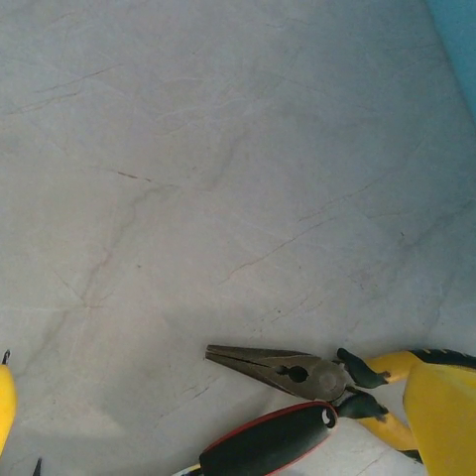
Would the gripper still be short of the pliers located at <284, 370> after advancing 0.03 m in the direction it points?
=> yes
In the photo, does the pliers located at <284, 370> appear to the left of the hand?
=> no
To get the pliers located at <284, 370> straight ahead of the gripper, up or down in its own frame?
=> down
